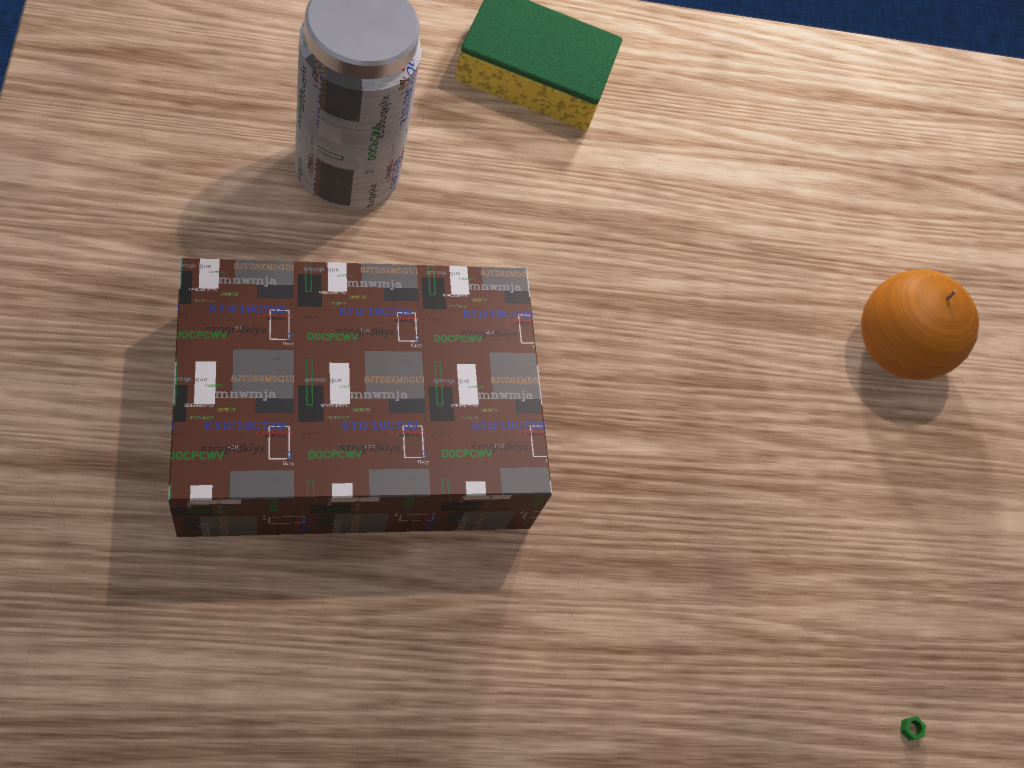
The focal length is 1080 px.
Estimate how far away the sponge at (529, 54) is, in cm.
81.4
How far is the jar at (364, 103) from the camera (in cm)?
68.2
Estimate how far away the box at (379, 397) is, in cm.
62.7
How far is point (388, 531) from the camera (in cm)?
66.6
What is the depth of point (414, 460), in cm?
62.3
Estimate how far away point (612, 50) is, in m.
0.83
